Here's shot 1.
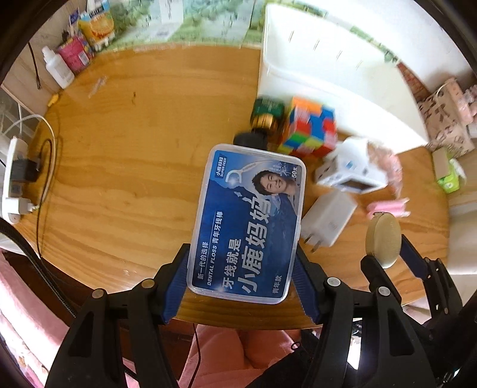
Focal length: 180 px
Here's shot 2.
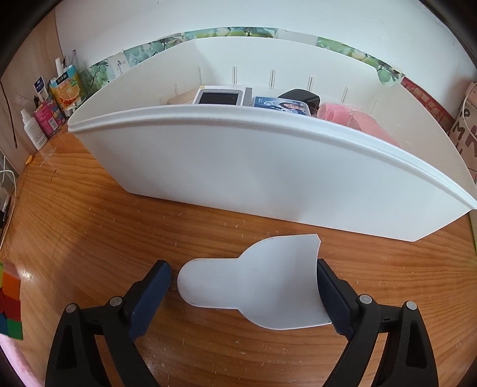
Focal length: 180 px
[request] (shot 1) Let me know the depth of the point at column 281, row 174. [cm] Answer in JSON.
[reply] {"answer_cm": 10.0}
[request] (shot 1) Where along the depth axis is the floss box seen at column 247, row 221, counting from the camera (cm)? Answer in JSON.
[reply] {"answer_cm": 9.6}
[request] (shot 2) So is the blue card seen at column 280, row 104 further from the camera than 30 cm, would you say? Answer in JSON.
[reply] {"answer": false}
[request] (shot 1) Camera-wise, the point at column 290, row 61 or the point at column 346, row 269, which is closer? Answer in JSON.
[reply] {"answer": "point at column 346, row 269"}
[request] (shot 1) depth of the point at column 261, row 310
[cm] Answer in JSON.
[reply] {"answer_cm": 19.2}
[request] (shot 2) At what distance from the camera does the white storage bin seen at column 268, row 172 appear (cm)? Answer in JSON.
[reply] {"answer_cm": 8.2}
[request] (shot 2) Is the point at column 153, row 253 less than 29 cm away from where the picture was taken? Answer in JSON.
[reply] {"answer": true}
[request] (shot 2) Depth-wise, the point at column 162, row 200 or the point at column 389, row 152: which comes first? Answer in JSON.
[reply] {"answer": "point at column 389, row 152"}
